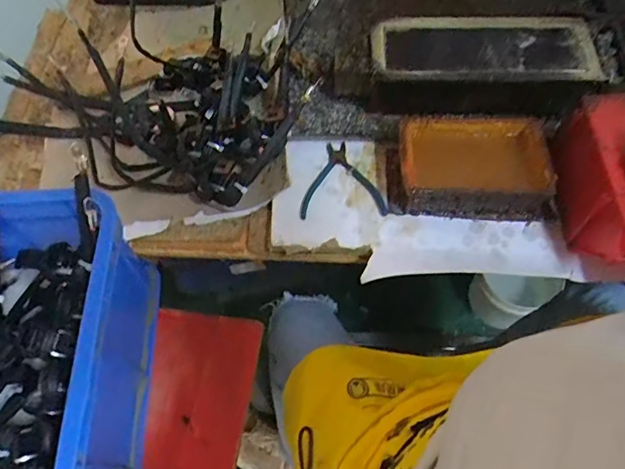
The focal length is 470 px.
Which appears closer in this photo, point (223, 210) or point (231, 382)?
point (231, 382)

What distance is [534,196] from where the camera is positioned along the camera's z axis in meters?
0.667

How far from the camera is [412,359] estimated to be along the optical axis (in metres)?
0.721

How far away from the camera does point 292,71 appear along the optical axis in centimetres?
83.4

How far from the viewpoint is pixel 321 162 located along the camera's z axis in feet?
2.461

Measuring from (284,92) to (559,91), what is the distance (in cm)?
44.4

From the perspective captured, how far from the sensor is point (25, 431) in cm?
54.9

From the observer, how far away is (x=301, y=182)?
0.718 metres

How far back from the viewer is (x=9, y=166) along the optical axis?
773 millimetres

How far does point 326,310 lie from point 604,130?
0.491 meters

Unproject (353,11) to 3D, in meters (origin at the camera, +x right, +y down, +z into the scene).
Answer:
(0.078, -0.417, 0.881)

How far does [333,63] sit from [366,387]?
511mm

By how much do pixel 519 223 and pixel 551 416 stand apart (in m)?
0.506

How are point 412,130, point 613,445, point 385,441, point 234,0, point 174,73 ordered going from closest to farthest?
point 613,445 < point 385,441 < point 412,130 < point 174,73 < point 234,0

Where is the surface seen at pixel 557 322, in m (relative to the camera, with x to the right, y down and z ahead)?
(0.381, 0.137, 0.731)

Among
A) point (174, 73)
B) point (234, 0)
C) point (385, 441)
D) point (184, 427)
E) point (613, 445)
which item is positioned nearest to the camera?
point (613, 445)

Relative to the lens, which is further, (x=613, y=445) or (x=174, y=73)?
(x=174, y=73)

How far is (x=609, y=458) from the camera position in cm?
20.0

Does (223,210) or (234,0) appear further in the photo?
(234,0)

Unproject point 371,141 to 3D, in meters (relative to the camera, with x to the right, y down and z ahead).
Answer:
(0.097, -0.151, 0.770)

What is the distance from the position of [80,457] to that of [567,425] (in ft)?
1.440

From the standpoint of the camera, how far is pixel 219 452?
24.55 inches

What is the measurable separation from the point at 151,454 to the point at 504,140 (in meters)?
0.670
